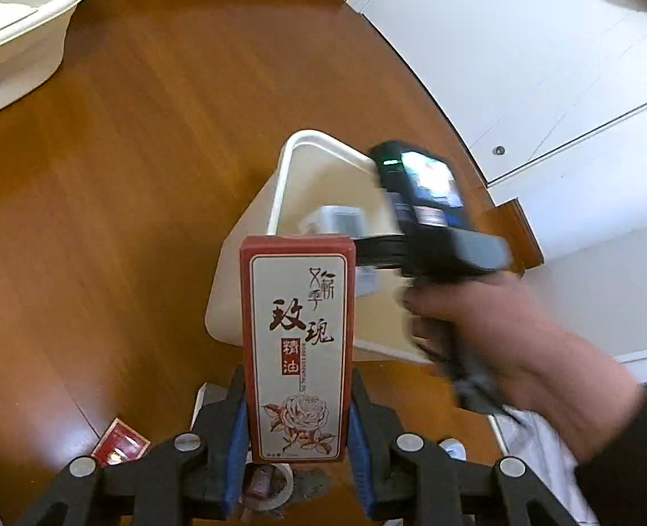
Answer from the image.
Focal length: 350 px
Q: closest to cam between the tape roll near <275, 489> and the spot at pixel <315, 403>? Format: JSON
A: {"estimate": "spot at pixel <315, 403>"}
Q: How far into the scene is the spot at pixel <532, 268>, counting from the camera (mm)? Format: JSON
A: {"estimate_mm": 1188}
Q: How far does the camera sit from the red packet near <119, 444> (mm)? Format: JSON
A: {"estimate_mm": 393}
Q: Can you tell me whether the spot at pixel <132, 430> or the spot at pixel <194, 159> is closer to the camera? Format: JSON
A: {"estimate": "spot at pixel <132, 430>"}
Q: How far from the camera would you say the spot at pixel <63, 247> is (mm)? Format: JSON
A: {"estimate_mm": 424}
